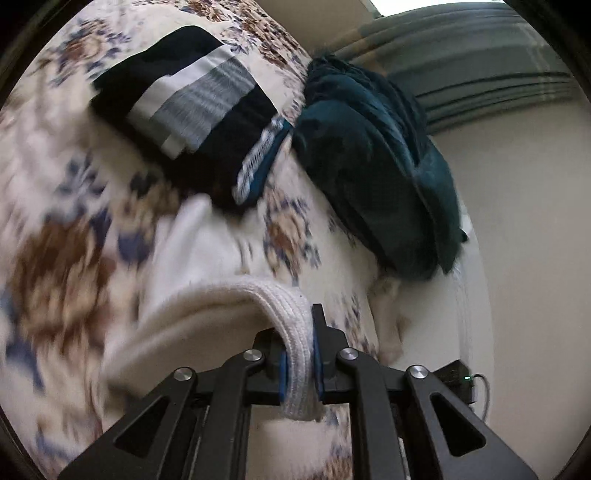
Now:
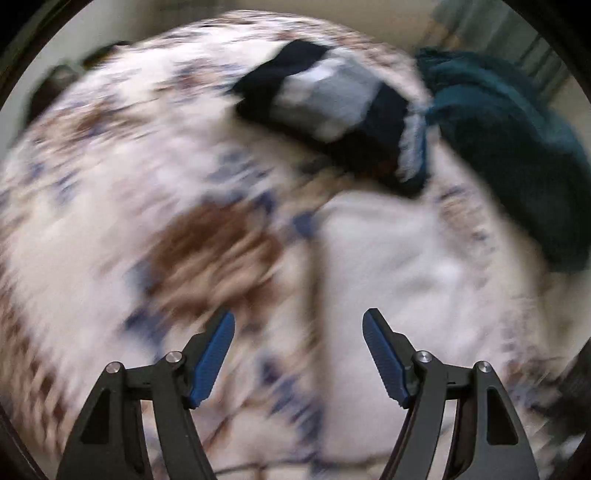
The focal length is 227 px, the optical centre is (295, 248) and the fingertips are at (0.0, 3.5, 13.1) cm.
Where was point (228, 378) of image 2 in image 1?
[88, 394]
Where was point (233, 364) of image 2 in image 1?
[87, 382]
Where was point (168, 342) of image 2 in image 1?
[39, 368]
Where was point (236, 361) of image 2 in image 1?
[89, 380]
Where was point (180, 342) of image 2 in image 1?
[47, 367]
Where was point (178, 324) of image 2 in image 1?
[40, 350]
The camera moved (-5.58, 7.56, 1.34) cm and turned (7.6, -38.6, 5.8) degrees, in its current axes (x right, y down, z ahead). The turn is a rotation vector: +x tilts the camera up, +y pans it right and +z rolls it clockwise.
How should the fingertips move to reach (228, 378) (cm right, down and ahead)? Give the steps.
In image 1: (88, 394)
Lens distortion: too large to triangulate
Estimated depth ≈ 18.9 cm
Right of the camera ≈ -6.5 cm
Down from the camera ≈ 12.7 cm
Offset = (right, down, depth) - fingertips = (-6.5, 12.7, 18.9) - (0.0, 3.5, 13.1) = (-6.5, 9.2, 5.8) cm
Is that point where the fingertips would close? no
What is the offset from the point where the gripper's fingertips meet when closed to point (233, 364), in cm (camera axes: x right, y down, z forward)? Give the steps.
In image 1: (87, 382)
Lens distortion: too large to triangulate
Estimated depth ≈ 19.4 cm
Right of the camera ≈ -5.9 cm
Down from the camera ≈ 11.2 cm
Offset = (right, down, depth) - fingertips = (-5.9, 11.2, 19.4) - (0.0, 3.5, 13.1) = (-5.9, 7.7, 6.3) cm
Is that point where the fingertips would close? no
